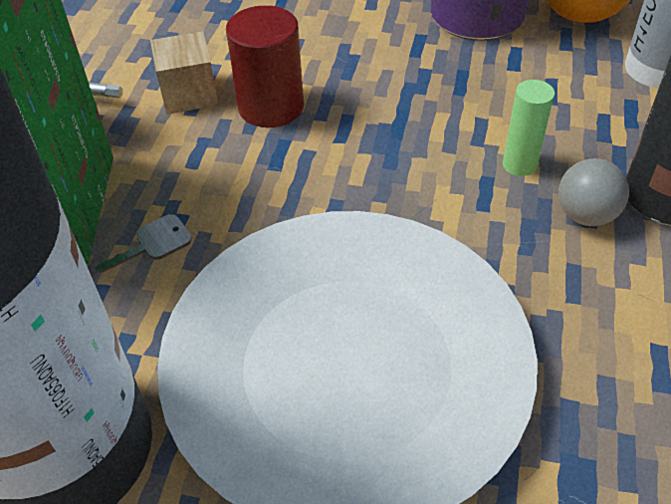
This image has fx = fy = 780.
Query: Say which is more distant from the camera: point (177, 78) or the plate near (347, 374).
Result: point (177, 78)
Query: depth from camera for point (570, 350)
Give it in cm.
Result: 41.3 cm
Query: How far away from the viewer does the cylinder near (528, 126) sit? Give it in cm.
Result: 46.8 cm
